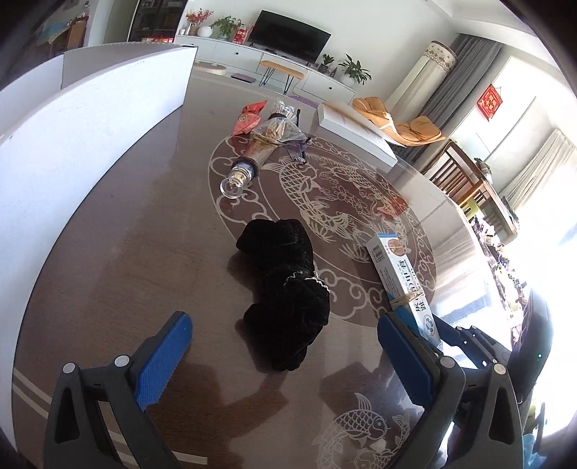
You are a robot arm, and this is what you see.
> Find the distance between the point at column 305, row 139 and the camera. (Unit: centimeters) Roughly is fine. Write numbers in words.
Twenty-seven centimetres.
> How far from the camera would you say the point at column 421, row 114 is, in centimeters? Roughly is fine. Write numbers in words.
One hundred ninety-three centimetres.
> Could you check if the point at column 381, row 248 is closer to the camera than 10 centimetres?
No.
